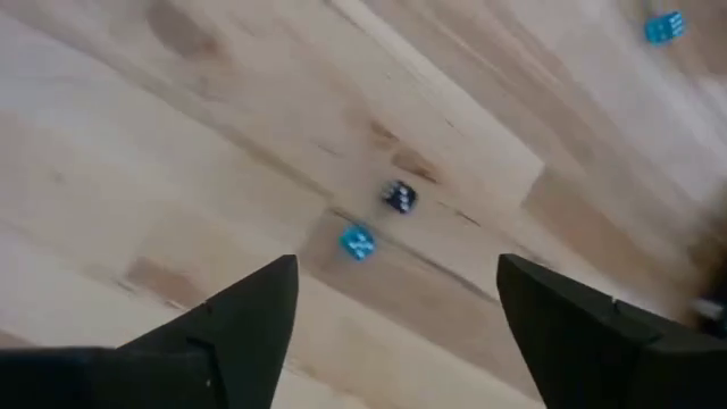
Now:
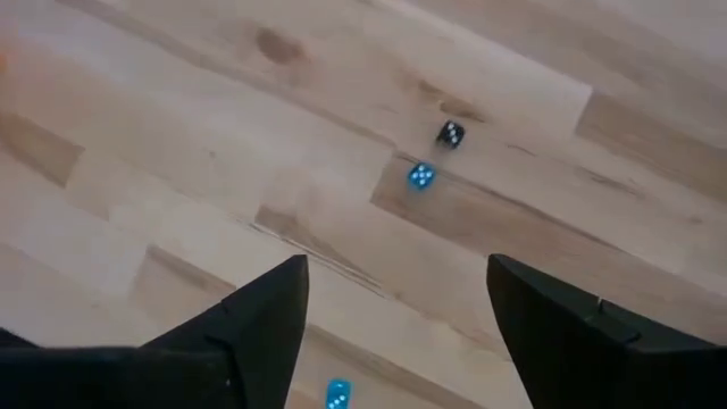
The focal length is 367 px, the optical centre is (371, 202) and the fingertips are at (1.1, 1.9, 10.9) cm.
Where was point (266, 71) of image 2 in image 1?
[159, 62]
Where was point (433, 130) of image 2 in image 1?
[380, 187]
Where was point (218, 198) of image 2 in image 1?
[65, 242]
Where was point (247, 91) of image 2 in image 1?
[126, 89]
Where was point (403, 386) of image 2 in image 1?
out of view
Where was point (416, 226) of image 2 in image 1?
[341, 294]
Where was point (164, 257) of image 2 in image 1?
out of view
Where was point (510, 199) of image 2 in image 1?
[449, 271]
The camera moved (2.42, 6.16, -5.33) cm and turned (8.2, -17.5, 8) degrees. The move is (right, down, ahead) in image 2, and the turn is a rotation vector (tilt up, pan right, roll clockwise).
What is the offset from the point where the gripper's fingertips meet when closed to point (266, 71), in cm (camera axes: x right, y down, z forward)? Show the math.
Same point in image 1: (159, 62)
Lens distortion: small
With the camera's turn undone = (159, 62) rotated by (-8.2, 17.5, -8) degrees = (283, 151)
Shift in y = 151 − 71 = 80 px
Pixels from centre = 151 − 202 = -51 px
Depth = (focal length × move down − pixels from centre × move ahead) / shift = (367 × 6.16 − (-51) × (-5.33)) / 80 = (2260.72 − 271.83) / 80 = 1988.89 / 80 = 24.9 cm
Right of the camera = (x − centre x) × depth / focal length = (266 − 371) × 24.9 / 367 = -7.1 cm
Down from the camera = (y − centre y) × depth / focal length = (71 − 202) × 24.9 / 367 = -8.9 cm
From the fingertips = (right, down, depth) − fingertips = (-7.1, -8.9, 24.9) − (1.1, 1.9, 10.9) = (-8.2, -10.8, 14.0) cm
If I closed now, would that point be between the fingertips? no
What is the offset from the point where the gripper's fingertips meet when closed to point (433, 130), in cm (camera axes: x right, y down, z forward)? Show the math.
Same point in image 1: (380, 187)
Lens distortion: small
With the camera's turn undone = (380, 187) rotated by (-8.2, 17.5, -8) degrees = (498, 231)
Shift in y = 231 − 130 = 101 px
Pixels from centre = 231 − 202 = 29 px
Depth = (focal length × move down − pixels from centre × move ahead) / shift = (367 × 6.16 − 29 × (-5.33)) / 101 = (2260.72 − (-154.57)) / 101 = 2415.29 / 101 = 23.9 cm
Right of the camera = (x − centre x) × depth / focal length = (433 − 371) × 23.9 / 367 = 4.0 cm
Down from the camera = (y − centre y) × depth / focal length = (130 − 202) × 23.9 / 367 = -4.7 cm
From the fingertips = (right, down, depth) − fingertips = (4.0, -4.7, 23.9) − (1.1, 1.9, 10.9) = (2.9, -6.6, 13.0) cm
If I closed now, would that point be between the fingertips? no
